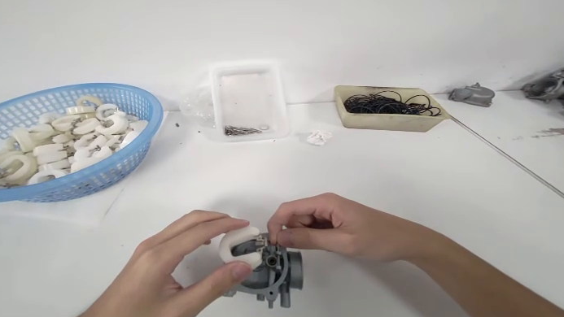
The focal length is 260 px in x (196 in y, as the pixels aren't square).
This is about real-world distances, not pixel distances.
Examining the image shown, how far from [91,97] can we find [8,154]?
16.4 cm

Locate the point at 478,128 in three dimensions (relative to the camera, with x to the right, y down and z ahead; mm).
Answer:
(361, -80, 535)

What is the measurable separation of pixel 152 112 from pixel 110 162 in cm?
11.0

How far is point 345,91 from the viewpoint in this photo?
0.516 meters

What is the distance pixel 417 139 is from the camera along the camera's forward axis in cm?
48.8

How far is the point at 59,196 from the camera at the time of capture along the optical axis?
303 millimetres

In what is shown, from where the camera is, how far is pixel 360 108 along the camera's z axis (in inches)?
20.02

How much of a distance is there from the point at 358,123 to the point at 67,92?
0.527 m

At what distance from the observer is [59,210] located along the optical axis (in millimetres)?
333

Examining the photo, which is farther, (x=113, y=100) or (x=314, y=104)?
(x=314, y=104)

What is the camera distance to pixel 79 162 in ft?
0.989

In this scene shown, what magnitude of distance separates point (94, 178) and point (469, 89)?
0.713m

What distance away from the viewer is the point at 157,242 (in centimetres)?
23.0

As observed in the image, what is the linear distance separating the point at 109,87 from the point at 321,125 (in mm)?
402

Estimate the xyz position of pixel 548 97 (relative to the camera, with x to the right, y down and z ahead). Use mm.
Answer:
(551, -176, 600)

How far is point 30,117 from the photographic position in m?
0.371

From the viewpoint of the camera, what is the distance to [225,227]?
0.810 ft

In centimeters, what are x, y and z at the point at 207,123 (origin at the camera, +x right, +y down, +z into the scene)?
(-14.2, -8.4, 47.0)

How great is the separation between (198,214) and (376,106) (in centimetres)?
41.2

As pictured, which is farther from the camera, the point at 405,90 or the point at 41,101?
the point at 405,90
